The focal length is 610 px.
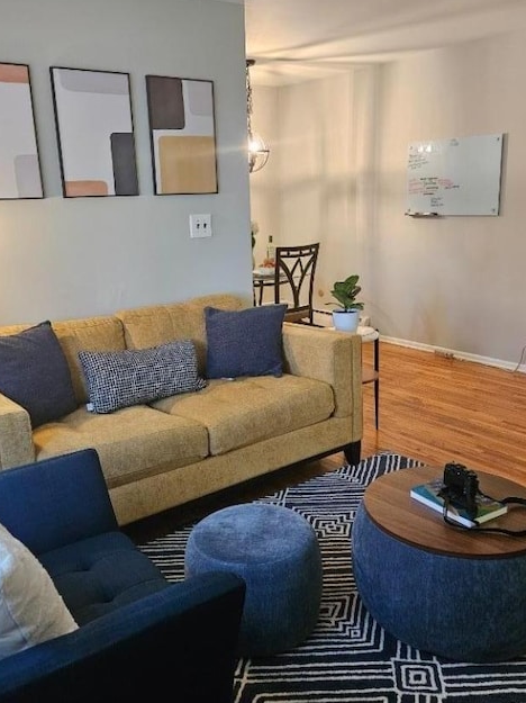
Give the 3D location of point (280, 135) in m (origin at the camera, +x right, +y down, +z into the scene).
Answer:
(0.18, -2.26, 6.36)

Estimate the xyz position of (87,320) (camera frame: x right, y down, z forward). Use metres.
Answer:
(-0.87, -0.15, 2.97)

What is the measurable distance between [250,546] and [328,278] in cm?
466

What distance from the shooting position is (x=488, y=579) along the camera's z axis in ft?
5.41

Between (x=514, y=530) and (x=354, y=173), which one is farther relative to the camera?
(x=354, y=173)

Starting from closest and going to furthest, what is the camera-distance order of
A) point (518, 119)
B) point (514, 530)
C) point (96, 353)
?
point (514, 530)
point (96, 353)
point (518, 119)

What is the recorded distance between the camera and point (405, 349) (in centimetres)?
557

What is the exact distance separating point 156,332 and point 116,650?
6.89ft

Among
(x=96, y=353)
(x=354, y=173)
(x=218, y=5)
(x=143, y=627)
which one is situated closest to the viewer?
(x=143, y=627)

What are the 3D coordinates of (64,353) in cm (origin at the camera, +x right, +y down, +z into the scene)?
(-90, 1, 272)

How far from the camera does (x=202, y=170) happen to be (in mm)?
3351

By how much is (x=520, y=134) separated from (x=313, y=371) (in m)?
2.76

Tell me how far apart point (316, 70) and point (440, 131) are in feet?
4.21

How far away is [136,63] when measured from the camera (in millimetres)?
3043

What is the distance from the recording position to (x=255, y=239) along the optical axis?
6502 millimetres

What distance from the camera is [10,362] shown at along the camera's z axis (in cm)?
243

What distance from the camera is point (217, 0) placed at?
325 cm

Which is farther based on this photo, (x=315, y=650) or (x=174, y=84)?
(x=174, y=84)

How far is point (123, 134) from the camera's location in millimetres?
3056

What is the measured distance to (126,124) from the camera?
3057 millimetres

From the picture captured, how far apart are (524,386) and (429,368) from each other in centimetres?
76

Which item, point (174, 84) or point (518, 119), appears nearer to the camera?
point (174, 84)

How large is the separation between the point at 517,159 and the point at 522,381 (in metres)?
1.65
